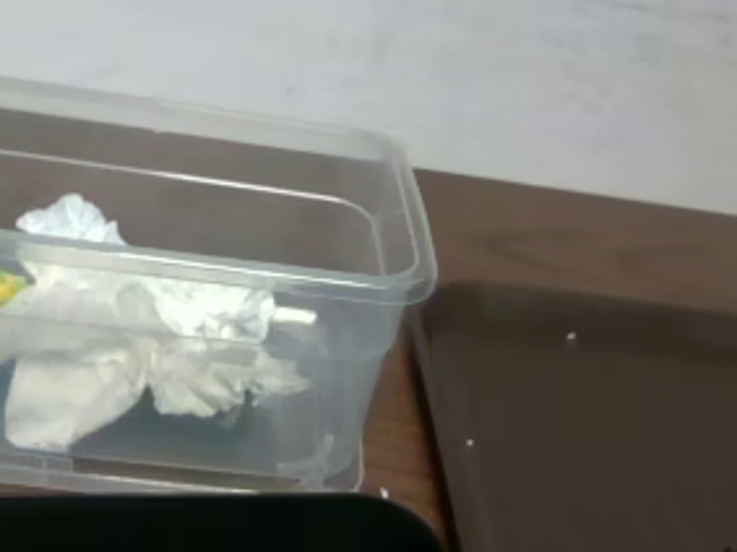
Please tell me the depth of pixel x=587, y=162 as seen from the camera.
624 mm

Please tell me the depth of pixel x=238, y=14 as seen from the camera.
543 mm

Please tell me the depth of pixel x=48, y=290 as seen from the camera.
265 mm

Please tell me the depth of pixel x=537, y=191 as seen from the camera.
625 mm

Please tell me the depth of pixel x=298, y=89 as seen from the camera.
573 mm

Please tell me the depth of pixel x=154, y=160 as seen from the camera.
375 mm

